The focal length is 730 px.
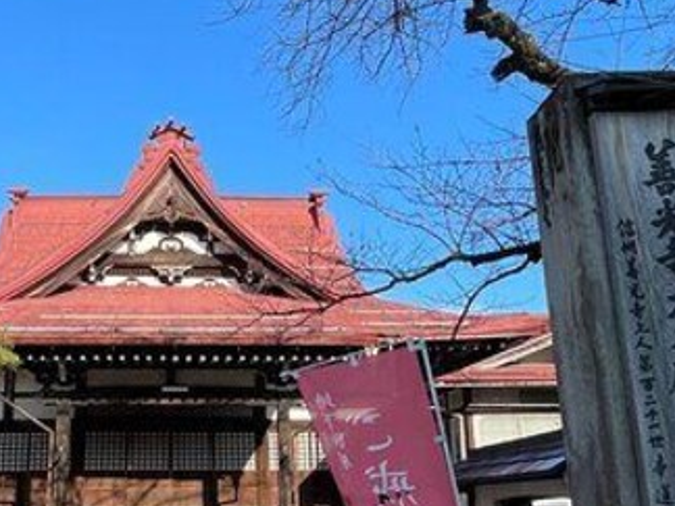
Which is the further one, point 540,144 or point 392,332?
point 392,332

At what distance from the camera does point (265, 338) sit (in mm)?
12826

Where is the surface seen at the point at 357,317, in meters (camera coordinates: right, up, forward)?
(0.28, -1.30, 14.41)

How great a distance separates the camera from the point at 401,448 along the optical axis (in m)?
3.85

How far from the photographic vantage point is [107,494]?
530 inches

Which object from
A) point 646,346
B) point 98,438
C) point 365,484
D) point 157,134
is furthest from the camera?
point 157,134

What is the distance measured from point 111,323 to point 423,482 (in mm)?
10193

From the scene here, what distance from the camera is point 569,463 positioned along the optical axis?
348 cm

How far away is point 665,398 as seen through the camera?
3207 mm

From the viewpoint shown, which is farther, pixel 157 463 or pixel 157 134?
pixel 157 134

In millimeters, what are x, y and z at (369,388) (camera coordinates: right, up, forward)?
(150, -740, 3973)

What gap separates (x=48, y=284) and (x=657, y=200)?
43.9 feet

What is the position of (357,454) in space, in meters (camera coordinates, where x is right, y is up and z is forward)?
(0.09, -1.12, 3.99)

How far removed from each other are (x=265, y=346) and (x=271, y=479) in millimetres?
3161

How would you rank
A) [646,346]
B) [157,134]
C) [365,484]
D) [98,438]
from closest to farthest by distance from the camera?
[646,346] < [365,484] < [98,438] < [157,134]

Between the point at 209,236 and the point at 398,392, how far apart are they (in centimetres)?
1294

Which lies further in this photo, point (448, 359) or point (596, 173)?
point (448, 359)

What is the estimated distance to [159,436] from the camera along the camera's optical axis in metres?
14.0

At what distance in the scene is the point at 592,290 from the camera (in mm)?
3433

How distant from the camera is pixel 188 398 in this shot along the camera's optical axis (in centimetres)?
1341

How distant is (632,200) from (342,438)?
1.80 metres

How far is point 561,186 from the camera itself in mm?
3744

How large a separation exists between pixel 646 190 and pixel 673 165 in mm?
161
